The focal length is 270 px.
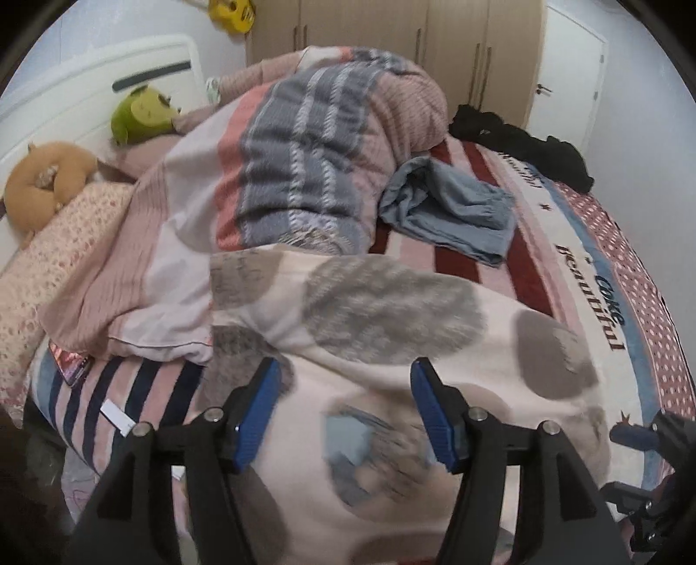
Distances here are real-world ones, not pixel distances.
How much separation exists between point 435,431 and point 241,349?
0.374 ft

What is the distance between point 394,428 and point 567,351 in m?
0.135

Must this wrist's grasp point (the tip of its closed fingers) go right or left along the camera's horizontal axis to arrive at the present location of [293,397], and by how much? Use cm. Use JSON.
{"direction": "left", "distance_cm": 2.6}

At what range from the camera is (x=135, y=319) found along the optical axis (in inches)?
10.32

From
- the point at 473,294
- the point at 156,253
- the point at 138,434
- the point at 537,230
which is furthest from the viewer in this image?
the point at 537,230

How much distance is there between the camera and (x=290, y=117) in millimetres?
307

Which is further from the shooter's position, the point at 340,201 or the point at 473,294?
the point at 340,201

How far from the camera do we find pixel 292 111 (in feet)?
1.026

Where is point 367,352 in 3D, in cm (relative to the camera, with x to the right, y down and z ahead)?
(1.2, 3.3, 14.8)

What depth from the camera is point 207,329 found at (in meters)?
0.275

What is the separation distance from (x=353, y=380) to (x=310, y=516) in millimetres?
78

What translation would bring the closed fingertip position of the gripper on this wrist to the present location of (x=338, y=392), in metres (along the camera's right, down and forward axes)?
(-0.004, 0.018, 0.005)

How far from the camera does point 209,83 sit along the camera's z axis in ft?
3.278

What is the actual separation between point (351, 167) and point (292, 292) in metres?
0.275

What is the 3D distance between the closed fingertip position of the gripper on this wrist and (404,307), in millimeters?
51

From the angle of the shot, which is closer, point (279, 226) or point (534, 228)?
point (279, 226)

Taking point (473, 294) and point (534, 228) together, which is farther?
point (534, 228)

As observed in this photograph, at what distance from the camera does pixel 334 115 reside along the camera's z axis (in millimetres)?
334

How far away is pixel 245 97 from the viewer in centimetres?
32.5

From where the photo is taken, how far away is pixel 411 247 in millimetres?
427

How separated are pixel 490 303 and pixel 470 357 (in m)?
0.047

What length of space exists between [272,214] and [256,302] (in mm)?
172

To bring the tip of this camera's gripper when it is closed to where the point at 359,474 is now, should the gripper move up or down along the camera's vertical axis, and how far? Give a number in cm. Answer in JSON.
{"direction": "down", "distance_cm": 4.9}

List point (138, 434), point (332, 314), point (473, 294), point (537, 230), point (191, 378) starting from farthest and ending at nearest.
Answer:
point (537, 230), point (191, 378), point (473, 294), point (332, 314), point (138, 434)

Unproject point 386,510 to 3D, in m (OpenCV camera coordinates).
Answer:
(0.019, 0.101, 0.093)

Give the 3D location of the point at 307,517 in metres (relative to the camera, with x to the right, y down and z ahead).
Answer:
(-0.017, 0.100, 0.087)

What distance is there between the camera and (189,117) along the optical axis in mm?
662
